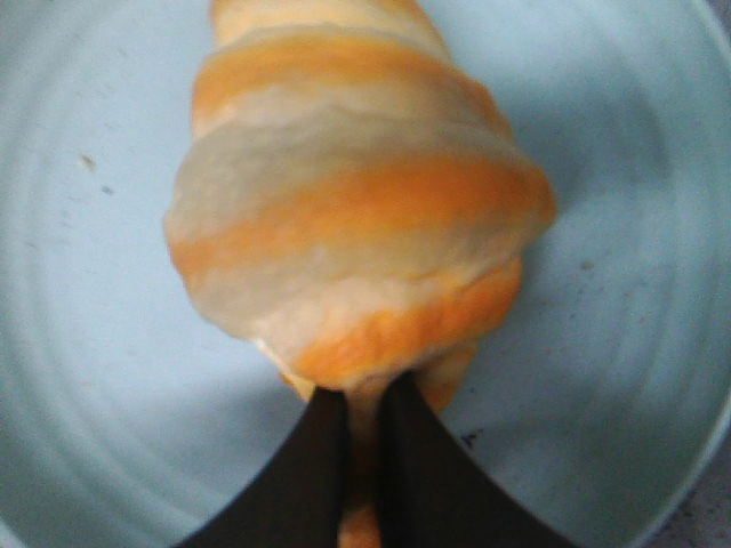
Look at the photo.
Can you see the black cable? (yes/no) no
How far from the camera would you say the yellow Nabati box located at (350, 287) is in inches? I can't see the yellow Nabati box here.
camera to the plate located at (93, 344) distance pls
Give it in inches. Around 6.2 inches.
